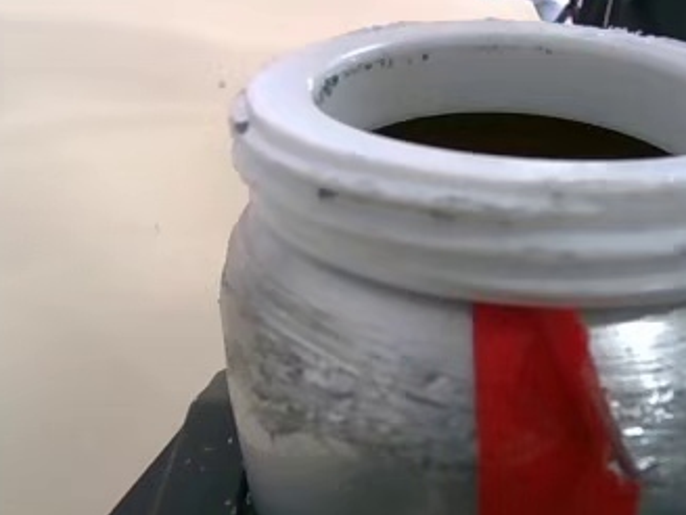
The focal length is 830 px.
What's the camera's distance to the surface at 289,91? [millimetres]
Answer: 63 mm
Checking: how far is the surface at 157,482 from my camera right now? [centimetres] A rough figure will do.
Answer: 7 cm
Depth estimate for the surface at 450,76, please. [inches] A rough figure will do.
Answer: 3 in
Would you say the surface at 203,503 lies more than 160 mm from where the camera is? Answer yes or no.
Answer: no
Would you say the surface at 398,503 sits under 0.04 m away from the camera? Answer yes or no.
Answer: no
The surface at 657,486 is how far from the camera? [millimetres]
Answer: 52 mm
